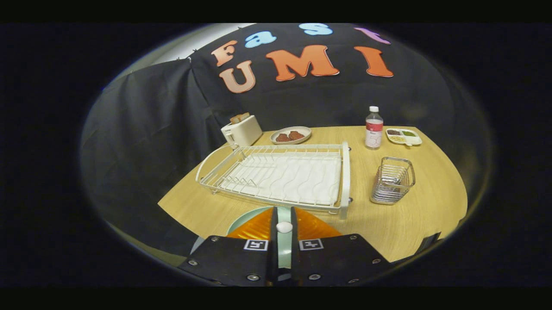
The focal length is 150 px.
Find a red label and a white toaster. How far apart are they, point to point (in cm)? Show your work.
Red label: pixel (374, 128), depth ≈ 37.2 cm
White toaster: pixel (241, 130), depth ≈ 68.9 cm
Offset in the image plane ≈ 50.1 cm
Depth offset = 68.9 − 37.2 = 31.7 cm
Distance = √(offset in the image plane² + depth offset²) = √(50.1² + 31.7²) = 59.3 cm
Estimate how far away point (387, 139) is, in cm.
43.6
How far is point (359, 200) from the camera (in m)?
0.304
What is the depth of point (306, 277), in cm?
5.3
